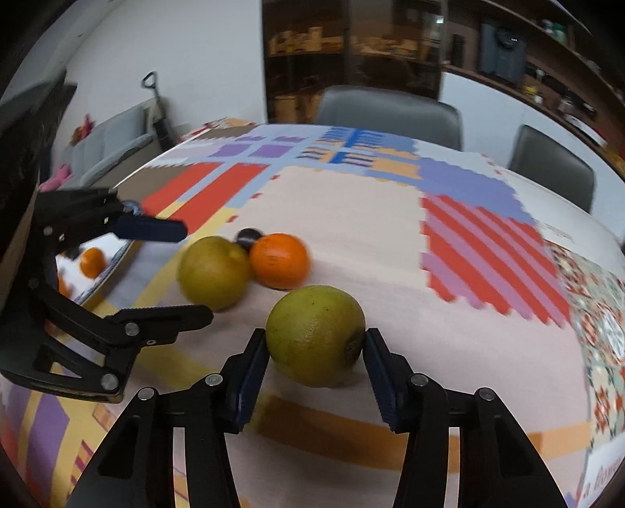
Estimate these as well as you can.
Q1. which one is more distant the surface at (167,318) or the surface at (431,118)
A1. surface at (431,118)

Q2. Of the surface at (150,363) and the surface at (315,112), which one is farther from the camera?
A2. surface at (315,112)

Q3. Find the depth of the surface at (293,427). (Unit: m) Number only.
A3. 0.11

